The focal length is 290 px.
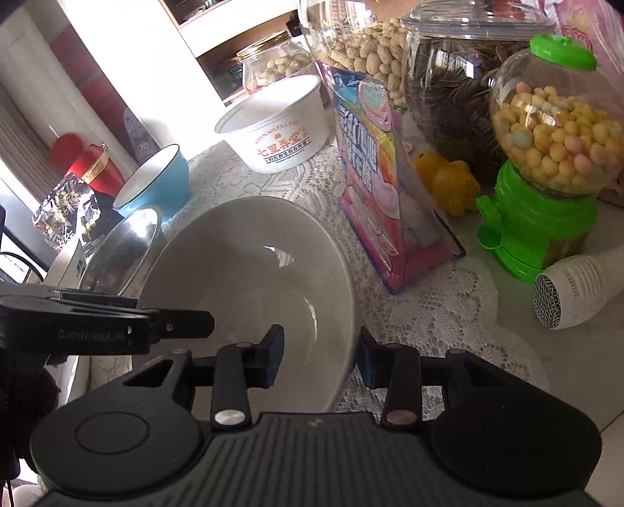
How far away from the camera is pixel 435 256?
187 millimetres

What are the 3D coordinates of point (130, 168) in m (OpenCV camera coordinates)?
(-1.110, -0.567, 1.427)

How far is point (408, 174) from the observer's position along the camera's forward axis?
12.7cm

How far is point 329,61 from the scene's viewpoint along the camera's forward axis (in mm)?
326

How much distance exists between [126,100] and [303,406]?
1.737m

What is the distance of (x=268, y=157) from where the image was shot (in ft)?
1.034

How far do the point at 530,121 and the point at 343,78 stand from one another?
10.2cm

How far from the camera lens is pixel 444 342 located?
0.159 meters

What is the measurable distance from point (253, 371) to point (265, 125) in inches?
10.15

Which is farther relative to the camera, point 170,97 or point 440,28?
point 170,97

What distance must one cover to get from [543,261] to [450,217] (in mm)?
86

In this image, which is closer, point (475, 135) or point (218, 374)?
point (218, 374)

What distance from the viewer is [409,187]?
0.438 feet

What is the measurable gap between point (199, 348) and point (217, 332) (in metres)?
0.017

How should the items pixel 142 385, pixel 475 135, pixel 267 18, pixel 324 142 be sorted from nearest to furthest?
pixel 142 385 < pixel 475 135 < pixel 324 142 < pixel 267 18

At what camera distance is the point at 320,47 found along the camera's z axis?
1.065ft

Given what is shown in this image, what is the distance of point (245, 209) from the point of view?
0.174 meters

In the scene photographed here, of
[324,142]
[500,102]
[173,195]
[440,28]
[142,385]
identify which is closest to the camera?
[142,385]

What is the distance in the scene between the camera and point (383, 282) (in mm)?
204

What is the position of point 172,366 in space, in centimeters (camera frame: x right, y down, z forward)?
(-4.3, 3.1, 7.5)

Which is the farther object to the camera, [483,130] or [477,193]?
[477,193]

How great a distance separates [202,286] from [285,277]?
0.059 m

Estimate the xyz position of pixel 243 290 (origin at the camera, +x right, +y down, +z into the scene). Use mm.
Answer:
(-49, 19, 192)
